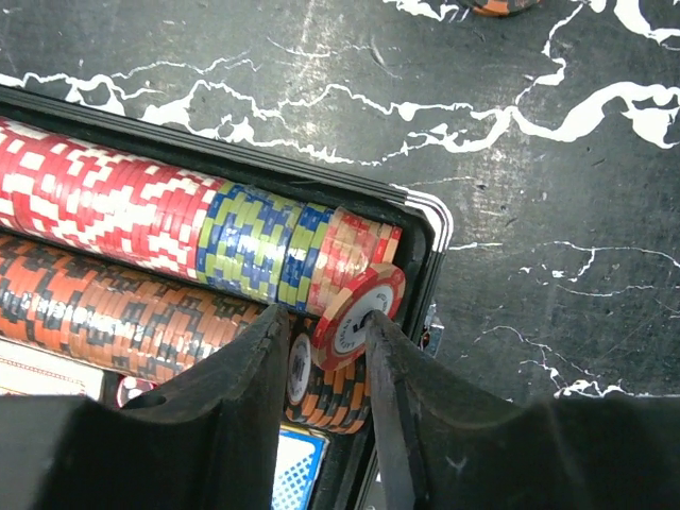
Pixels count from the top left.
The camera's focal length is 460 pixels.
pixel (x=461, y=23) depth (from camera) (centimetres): 18.1
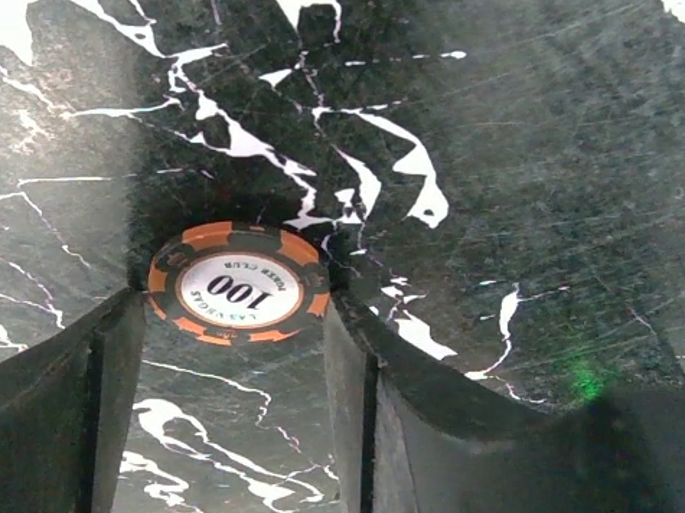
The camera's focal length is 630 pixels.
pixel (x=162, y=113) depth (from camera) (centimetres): 10.5
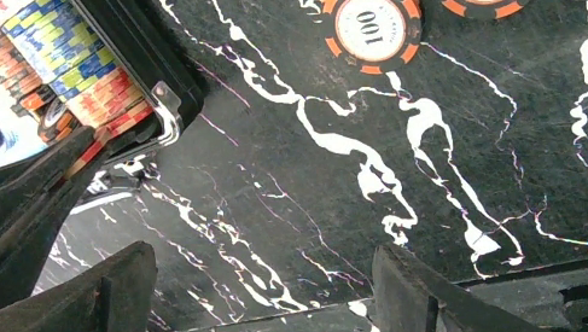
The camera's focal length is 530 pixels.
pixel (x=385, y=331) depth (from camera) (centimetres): 13.0
